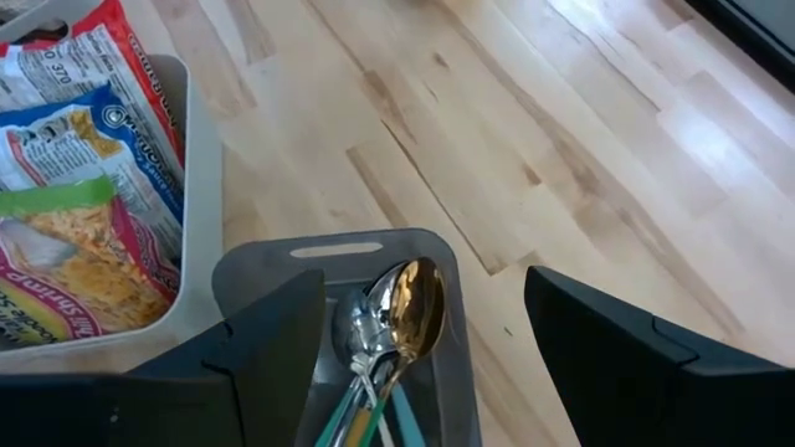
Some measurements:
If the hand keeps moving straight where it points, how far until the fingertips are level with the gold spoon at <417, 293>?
~120 millimeters.
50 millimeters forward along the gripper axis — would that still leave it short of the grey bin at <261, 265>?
Yes.
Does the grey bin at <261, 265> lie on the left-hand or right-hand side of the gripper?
Left.
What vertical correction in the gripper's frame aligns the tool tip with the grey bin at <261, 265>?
52 millimeters down.
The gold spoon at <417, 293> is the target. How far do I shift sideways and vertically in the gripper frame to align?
3 millimeters right, 73 millimeters down.
